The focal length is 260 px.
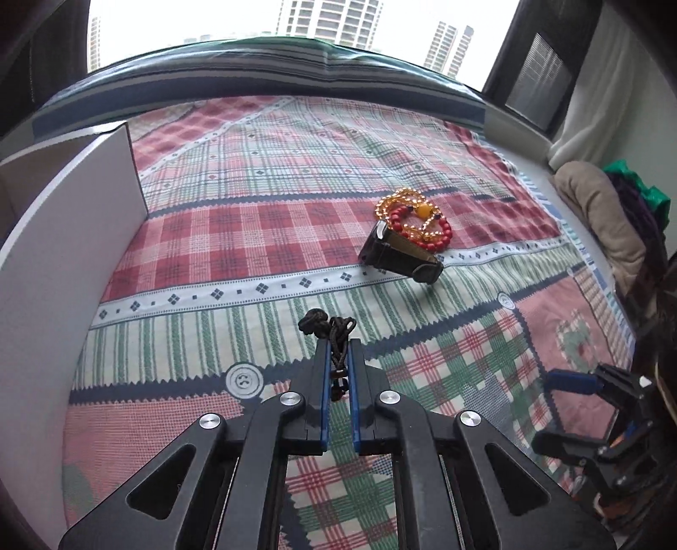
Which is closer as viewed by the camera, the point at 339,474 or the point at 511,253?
the point at 339,474

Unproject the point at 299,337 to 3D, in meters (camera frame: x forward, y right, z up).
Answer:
(0.160, -0.023, -0.036)

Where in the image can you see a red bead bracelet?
[418,228]

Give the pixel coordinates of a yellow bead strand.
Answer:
[402, 203]

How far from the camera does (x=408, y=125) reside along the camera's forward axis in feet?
1.48

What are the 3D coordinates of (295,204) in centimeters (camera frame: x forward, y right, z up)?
(23.2, -3.7, 7.0)

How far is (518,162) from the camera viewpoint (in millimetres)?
586

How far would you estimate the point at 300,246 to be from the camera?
20.4 centimetres

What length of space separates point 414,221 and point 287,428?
22.7cm

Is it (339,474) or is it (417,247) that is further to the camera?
(417,247)

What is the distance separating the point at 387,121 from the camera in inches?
17.19

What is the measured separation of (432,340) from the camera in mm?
176

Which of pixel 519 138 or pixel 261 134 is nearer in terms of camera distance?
pixel 261 134

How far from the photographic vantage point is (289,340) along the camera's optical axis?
0.16 m

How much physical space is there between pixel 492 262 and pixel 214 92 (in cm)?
51.8

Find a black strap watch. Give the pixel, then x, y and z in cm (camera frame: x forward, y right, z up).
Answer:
(397, 253), at (17.8, 4.3, 1.9)

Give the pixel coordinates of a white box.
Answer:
(68,236)

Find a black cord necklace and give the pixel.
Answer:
[334,334]

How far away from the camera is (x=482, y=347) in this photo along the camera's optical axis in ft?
0.58

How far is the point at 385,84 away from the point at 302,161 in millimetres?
358

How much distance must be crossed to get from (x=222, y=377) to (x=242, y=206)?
148 millimetres

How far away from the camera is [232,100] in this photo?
347mm
